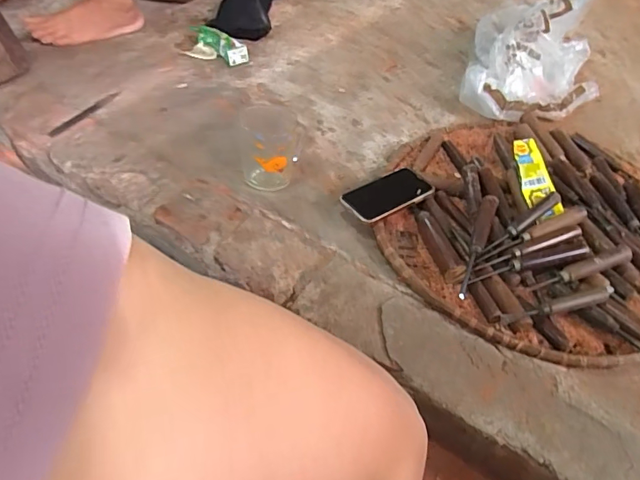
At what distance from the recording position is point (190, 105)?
87.9cm

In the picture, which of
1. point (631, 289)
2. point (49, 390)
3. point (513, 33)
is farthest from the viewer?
point (513, 33)

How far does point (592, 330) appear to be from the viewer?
1.761 ft

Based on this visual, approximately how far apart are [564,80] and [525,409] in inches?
30.80

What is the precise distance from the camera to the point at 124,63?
0.986 metres

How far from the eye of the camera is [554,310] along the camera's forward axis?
0.514 meters

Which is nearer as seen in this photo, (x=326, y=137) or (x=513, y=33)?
(x=326, y=137)

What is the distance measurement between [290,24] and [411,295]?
821mm

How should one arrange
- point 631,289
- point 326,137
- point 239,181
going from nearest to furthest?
1. point 631,289
2. point 239,181
3. point 326,137

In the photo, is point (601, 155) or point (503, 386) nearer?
point (503, 386)

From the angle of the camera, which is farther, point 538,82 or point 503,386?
point 538,82

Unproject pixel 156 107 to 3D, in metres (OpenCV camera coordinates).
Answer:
(-0.296, -0.244, 0.876)

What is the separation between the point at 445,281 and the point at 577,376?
0.643ft

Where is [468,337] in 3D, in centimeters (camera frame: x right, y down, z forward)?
(18.3, 12.0, 51.5)

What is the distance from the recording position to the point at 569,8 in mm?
867

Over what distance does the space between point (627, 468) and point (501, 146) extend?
547mm

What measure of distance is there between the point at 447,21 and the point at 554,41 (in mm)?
316

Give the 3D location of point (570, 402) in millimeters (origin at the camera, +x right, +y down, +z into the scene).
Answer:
(283, 183, 457)

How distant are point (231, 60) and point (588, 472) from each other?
3.133 feet

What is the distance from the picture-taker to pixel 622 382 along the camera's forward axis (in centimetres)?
49.4

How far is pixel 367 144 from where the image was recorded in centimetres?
82.0

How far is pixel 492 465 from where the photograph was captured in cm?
47.5

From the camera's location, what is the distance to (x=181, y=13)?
3.732ft
